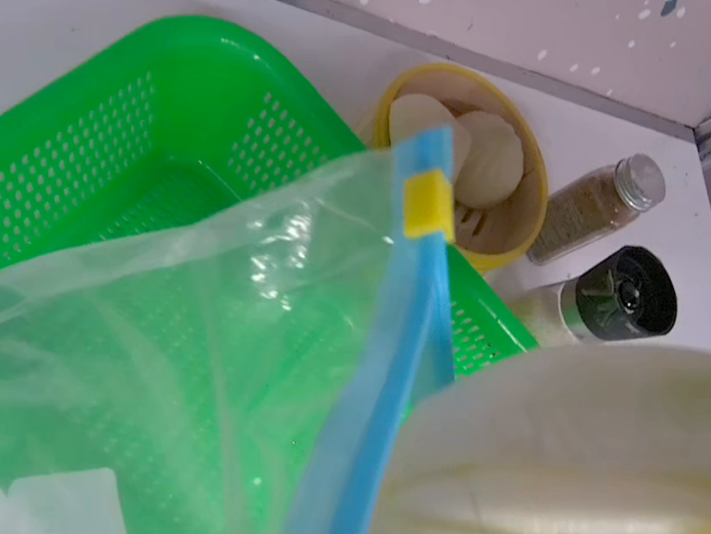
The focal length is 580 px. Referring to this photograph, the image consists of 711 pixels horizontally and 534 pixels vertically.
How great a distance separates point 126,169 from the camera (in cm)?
37.6

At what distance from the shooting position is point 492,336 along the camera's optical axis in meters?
0.398

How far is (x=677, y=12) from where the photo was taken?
0.671 metres

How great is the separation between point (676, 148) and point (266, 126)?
582mm

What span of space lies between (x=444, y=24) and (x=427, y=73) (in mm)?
179

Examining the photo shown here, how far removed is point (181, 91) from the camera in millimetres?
363

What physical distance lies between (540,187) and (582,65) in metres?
0.284

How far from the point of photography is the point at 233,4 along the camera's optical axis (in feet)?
1.629

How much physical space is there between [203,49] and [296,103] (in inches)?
2.45

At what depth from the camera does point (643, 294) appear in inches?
16.62

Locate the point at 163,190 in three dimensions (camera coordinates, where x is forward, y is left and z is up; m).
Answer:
(0.399, 0.136, 0.049)

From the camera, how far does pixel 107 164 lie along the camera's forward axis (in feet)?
1.179

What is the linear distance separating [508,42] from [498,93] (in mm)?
183

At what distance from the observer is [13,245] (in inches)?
12.58

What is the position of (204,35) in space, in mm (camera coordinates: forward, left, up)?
(344, 90, 126)

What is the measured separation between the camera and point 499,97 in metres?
0.513

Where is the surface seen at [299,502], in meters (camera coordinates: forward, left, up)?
(0.096, 0.010, -0.038)
